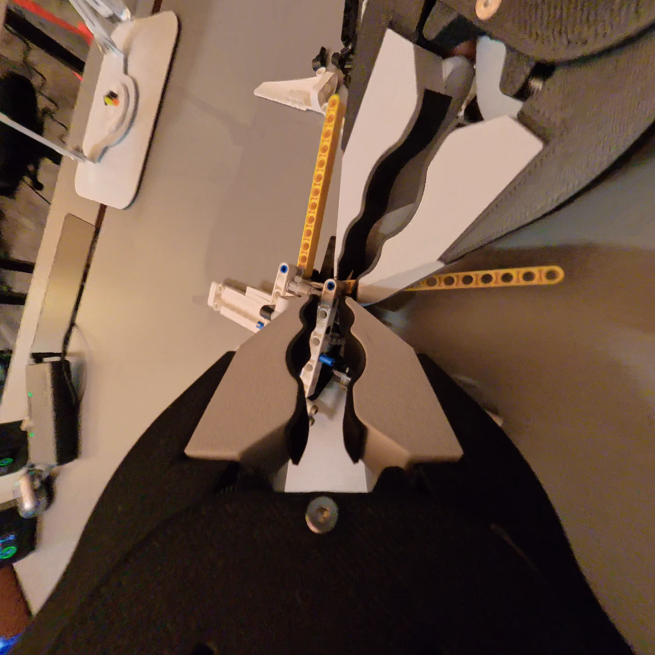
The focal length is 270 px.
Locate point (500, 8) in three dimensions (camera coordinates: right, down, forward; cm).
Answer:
(4.1, -7.5, 6.5)

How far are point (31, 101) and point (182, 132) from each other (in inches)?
73.54

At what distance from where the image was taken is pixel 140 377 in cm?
30.1

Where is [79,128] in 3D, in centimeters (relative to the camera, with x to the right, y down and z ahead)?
(-37.0, -29.7, 41.0)

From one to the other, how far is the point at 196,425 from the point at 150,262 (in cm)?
30.0

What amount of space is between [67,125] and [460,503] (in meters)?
3.27

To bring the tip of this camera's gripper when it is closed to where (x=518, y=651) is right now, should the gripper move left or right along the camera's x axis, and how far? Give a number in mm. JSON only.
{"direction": "right", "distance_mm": 26}

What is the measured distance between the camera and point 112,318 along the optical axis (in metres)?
0.34

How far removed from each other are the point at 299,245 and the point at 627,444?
21.7cm

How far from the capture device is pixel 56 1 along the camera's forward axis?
92.65 inches

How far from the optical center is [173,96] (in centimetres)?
30.3

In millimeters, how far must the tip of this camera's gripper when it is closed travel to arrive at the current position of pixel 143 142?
337

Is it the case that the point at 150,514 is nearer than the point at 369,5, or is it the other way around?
the point at 150,514

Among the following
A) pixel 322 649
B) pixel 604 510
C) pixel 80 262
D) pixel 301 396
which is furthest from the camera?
pixel 80 262

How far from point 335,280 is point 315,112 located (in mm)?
162

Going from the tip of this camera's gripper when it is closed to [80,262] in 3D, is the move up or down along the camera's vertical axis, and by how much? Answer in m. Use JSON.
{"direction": "up", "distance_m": 0.077}

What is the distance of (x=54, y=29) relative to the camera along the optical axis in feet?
4.67

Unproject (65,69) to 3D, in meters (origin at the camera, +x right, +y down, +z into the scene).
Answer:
(-2.066, -2.039, 2.168)

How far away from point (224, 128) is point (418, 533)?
1.087 feet

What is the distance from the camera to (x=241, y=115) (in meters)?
0.25

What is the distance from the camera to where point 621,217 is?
13.0cm

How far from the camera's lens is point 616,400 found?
0.13m

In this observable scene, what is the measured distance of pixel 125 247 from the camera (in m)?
0.33

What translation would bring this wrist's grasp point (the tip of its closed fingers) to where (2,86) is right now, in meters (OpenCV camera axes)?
(-1.497, -1.096, 1.114)

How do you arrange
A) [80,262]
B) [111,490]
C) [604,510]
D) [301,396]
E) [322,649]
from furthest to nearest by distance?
[80,262]
[604,510]
[301,396]
[111,490]
[322,649]

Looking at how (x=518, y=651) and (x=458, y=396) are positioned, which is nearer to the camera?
(x=518, y=651)

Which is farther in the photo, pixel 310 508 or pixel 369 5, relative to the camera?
pixel 369 5
